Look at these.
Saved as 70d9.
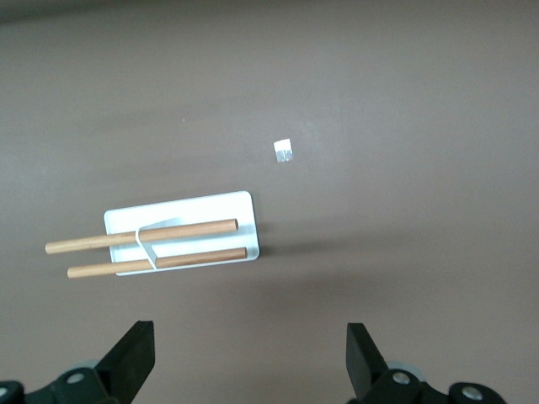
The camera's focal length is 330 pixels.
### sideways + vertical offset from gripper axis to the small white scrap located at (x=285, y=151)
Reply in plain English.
Relative to where the gripper currently aims, the small white scrap located at (x=285, y=151) lies 29 millimeters to the right and 115 millimeters up.

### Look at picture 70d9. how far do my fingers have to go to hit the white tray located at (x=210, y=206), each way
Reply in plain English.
My fingers reach the white tray located at (x=210, y=206) once I move 84 millimeters to the left, 31 millimeters up and 342 millimeters forward.

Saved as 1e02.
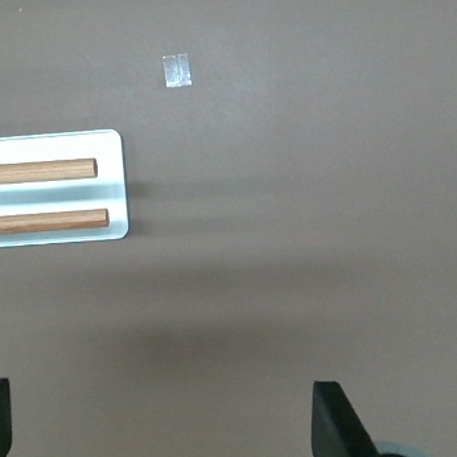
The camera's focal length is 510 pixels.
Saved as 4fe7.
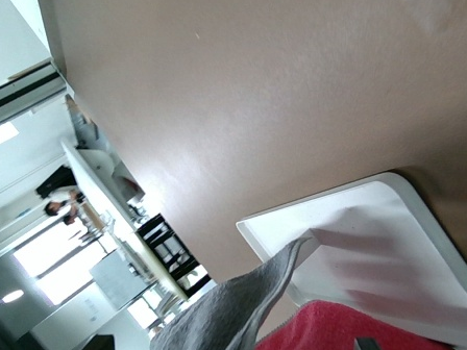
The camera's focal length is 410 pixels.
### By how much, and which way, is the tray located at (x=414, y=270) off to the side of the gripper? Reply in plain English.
The lateral move that lines the hand up with the tray located at (x=414, y=270) is 92 millimeters to the right.

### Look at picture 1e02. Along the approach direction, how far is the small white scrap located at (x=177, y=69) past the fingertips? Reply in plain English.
The approach depth from the fingertips to the small white scrap located at (x=177, y=69) is about 340 millimeters.

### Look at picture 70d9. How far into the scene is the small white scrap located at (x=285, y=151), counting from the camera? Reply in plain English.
Relative to the camera, the small white scrap located at (x=285, y=151) sits at a depth of 489 millimeters.

